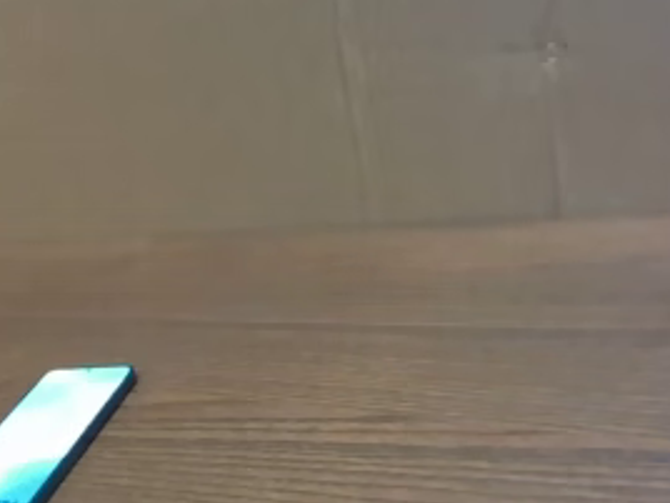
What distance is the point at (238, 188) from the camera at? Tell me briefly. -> The point at (238, 188) appears at a camera distance of 29.2 in.
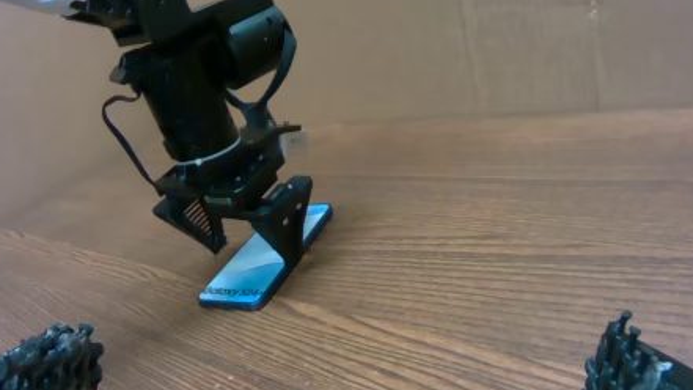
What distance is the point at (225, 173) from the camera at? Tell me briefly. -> The point at (225, 173) appears at a camera distance of 16.1 in.
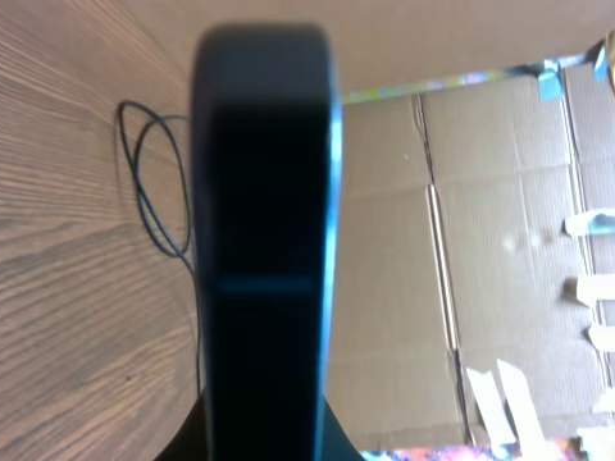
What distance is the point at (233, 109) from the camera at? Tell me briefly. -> The point at (233, 109) appears at a camera distance of 1.7 in.
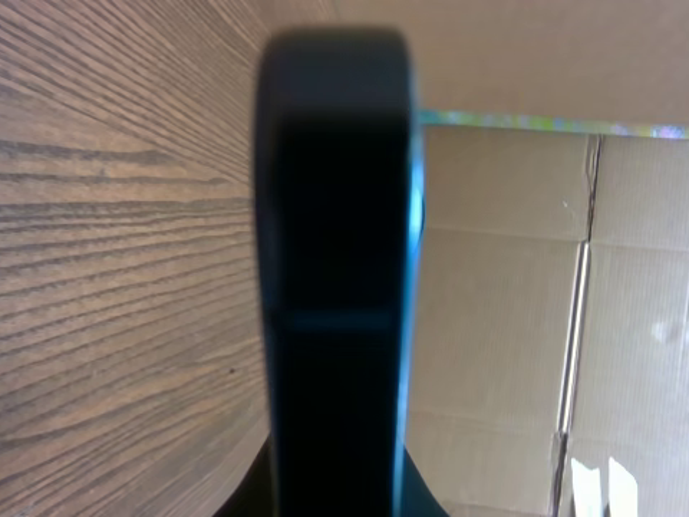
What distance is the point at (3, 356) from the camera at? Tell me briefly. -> The point at (3, 356) appears at a camera distance of 6.3 in.
